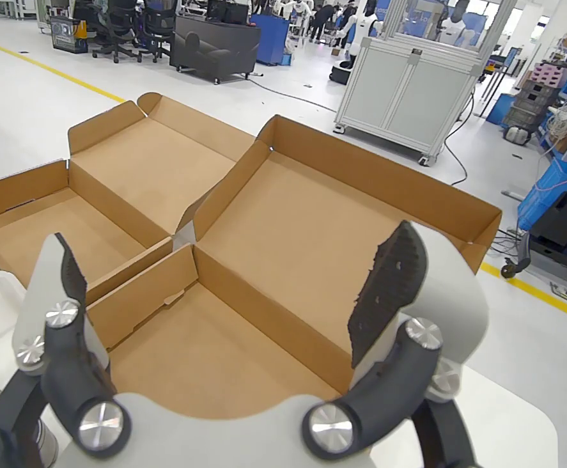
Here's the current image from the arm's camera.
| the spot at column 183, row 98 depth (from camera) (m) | 2.99 |
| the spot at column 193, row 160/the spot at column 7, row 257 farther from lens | spot at column 193, row 160 |
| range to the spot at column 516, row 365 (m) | 1.38 |
